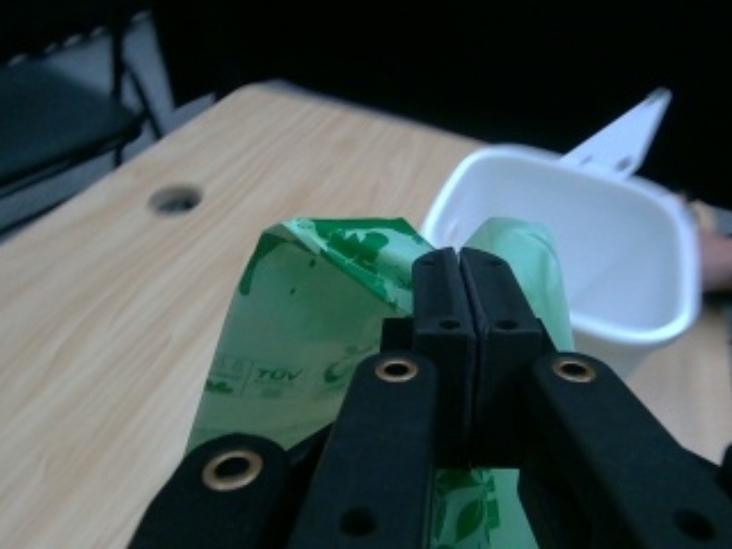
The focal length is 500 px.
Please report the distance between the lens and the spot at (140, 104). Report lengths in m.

1.020 metres

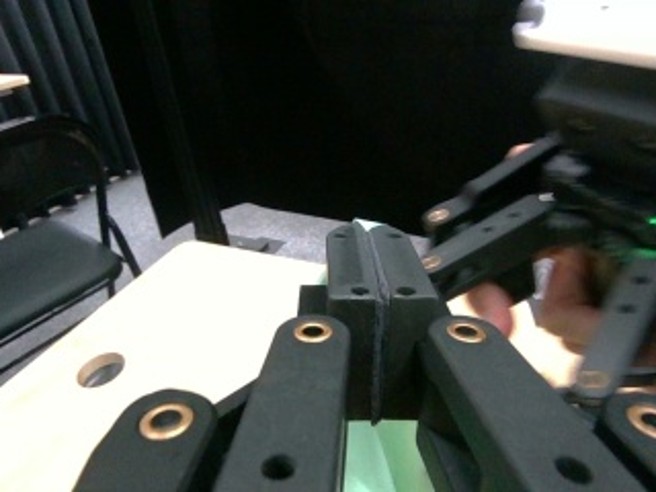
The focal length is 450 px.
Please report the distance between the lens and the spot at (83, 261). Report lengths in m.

0.987 metres

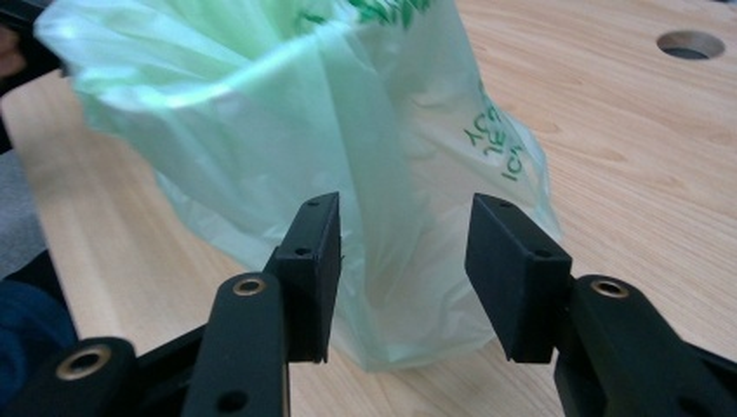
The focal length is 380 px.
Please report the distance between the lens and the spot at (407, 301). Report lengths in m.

0.162 metres

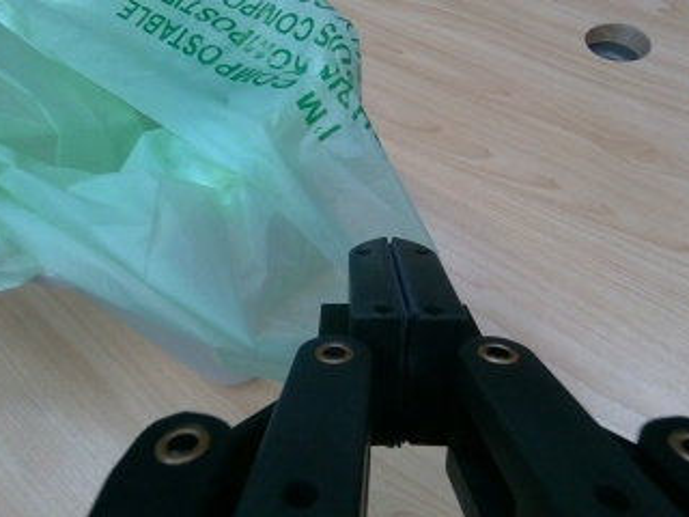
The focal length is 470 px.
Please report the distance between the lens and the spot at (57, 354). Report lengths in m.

0.277 metres

